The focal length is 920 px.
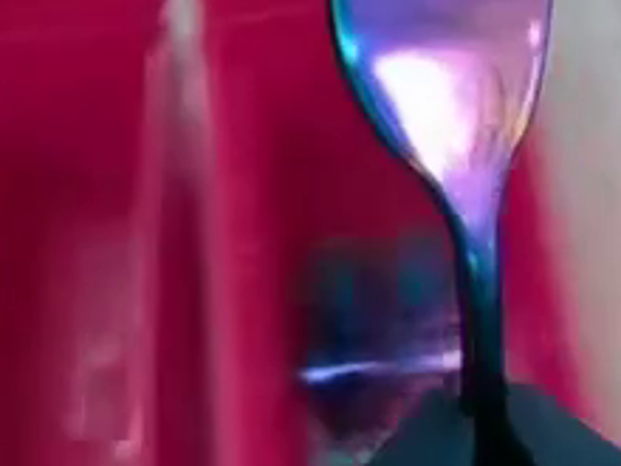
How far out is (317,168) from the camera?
1.157 ft

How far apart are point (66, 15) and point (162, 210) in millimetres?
82

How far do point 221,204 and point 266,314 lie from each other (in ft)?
0.126

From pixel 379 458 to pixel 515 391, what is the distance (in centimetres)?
2.4

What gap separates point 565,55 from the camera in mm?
373

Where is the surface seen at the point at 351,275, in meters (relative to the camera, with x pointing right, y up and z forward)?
(0.016, -0.016, 0.336)

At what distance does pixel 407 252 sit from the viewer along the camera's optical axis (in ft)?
1.106

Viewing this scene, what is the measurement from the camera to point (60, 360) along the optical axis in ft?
1.132

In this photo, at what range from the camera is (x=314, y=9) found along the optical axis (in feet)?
1.017

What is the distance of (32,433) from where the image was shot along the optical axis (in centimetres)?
33.5

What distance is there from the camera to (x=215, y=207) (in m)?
0.275

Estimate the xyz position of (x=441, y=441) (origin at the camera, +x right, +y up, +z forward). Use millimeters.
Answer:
(13, -20, 85)

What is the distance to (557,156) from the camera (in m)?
0.353

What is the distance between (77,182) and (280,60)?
10.4cm

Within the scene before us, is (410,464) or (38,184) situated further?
(38,184)
